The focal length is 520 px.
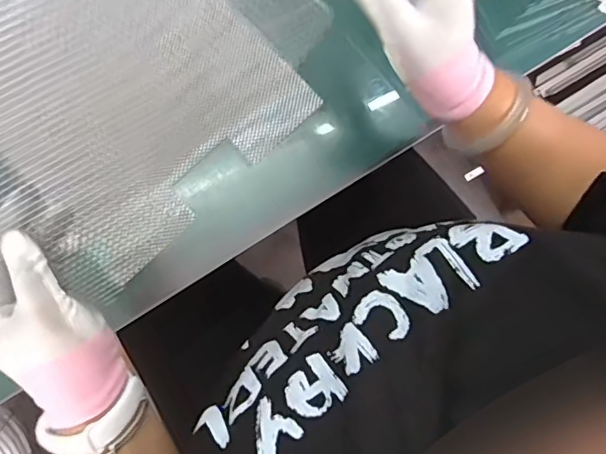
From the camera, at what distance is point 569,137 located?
416 millimetres

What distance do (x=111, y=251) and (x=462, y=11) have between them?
0.371 metres

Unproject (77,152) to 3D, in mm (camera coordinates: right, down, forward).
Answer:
(-227, -76, 500)

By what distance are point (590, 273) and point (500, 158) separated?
187 mm

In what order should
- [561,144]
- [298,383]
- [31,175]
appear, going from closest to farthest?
[298,383], [561,144], [31,175]

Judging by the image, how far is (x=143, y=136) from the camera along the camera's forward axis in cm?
51.5

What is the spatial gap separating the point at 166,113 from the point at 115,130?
55mm

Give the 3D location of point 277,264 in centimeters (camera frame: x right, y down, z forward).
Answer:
(-6.2, 8.0, 120.7)

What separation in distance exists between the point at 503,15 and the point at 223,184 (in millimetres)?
466

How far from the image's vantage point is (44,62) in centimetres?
50.4

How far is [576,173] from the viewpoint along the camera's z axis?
424 millimetres

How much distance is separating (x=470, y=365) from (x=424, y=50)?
197 millimetres

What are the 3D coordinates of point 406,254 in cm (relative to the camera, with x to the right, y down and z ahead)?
(6.5, 1.5, 34.3)

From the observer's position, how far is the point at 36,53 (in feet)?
1.641

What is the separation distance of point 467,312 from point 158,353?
0.532 m

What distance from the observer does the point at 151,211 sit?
1.672 ft

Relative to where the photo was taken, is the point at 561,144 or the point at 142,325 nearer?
the point at 561,144

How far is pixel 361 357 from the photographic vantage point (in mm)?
297

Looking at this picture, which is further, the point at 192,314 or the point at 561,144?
the point at 192,314

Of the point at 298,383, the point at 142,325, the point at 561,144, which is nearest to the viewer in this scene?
the point at 298,383

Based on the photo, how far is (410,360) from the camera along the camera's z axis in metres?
0.294

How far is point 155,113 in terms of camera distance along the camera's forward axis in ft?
1.695

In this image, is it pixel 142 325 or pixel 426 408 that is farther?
pixel 142 325
